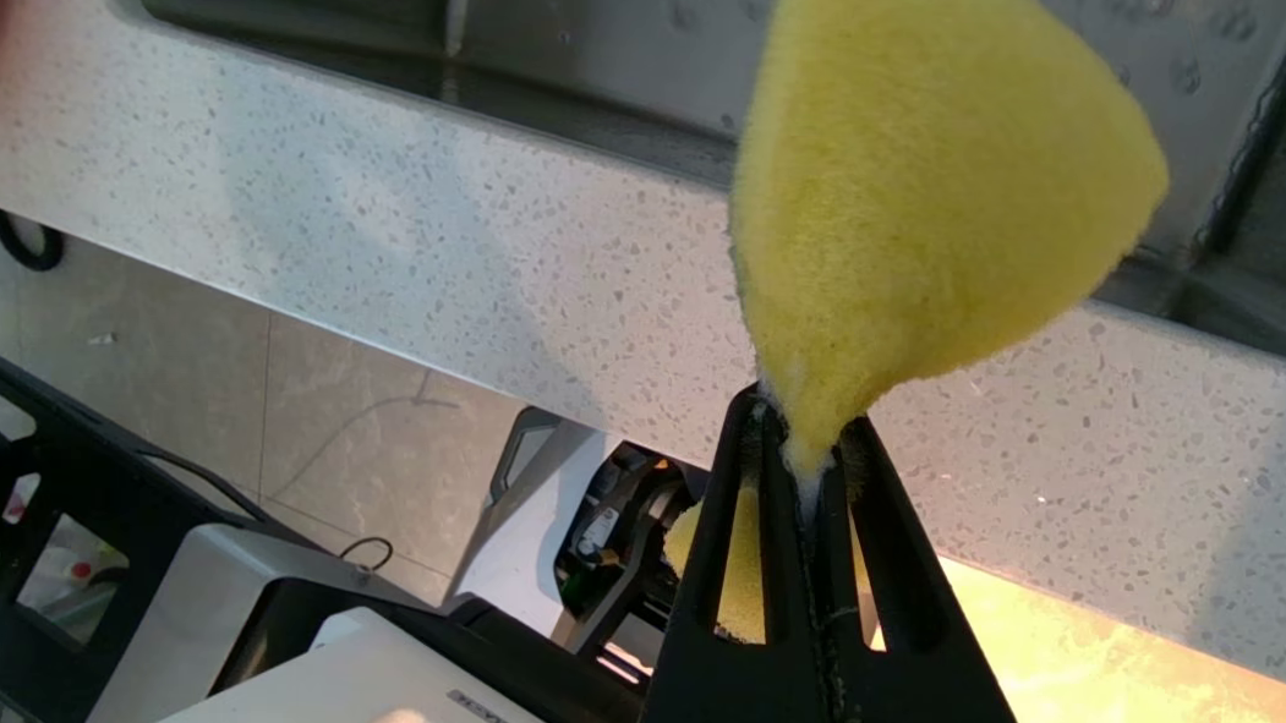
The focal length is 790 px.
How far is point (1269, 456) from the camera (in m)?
0.253
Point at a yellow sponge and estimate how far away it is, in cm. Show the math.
Position in the image: (953, 180)
Edge pixels: (739, 278), (1085, 45)
Size in pixels = √((1085 - 739)² + (278 - 45)²) = 417 px
Real size ≈ 5.1 cm
Distance = focal length × real size / size in pixels = 790 × 5.1 / 417 = 9.7 cm
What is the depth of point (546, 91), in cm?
50.3
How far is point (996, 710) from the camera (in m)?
0.076
